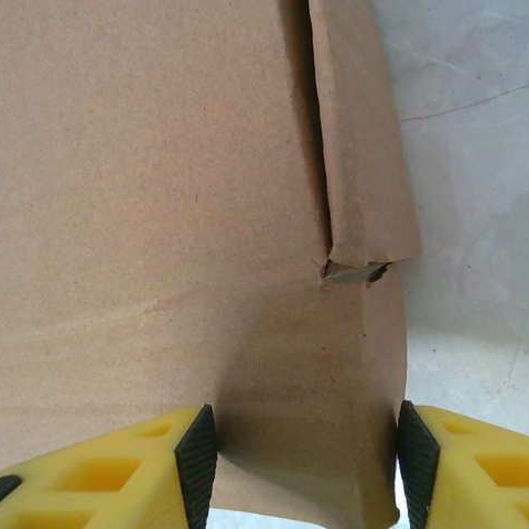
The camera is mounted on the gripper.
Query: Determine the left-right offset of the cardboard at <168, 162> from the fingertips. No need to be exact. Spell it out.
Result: Thirty-six millimetres left
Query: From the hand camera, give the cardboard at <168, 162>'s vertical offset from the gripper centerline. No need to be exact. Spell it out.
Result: Forty-seven millimetres up
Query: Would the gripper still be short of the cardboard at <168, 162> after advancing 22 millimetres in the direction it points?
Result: Yes
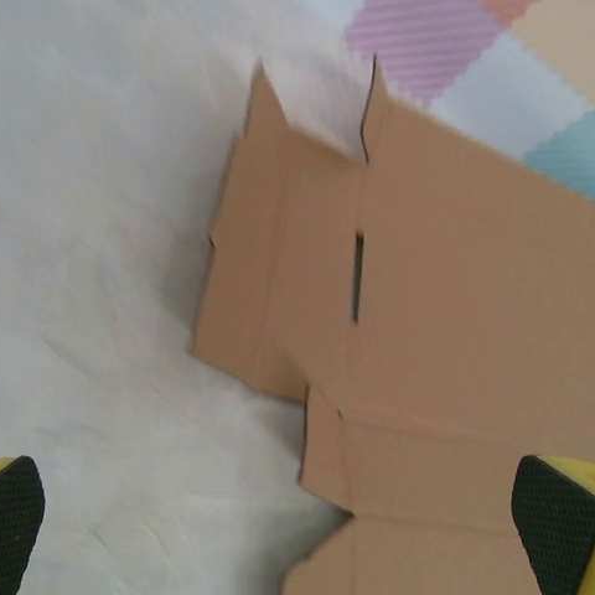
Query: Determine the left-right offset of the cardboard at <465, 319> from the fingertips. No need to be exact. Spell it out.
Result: One hundred twenty-nine millimetres right
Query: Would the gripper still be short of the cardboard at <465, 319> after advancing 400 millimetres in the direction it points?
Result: No
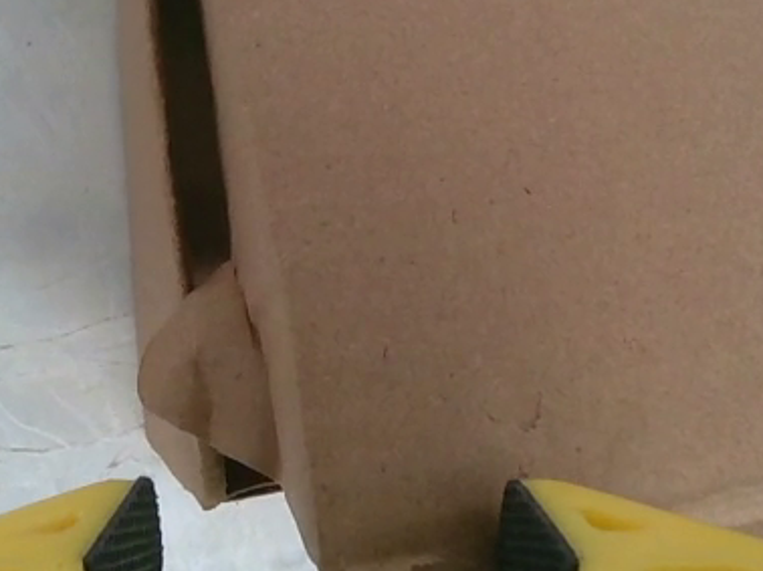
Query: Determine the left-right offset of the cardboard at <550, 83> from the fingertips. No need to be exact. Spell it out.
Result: Thirty-three millimetres right
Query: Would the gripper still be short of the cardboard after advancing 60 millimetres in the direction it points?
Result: No
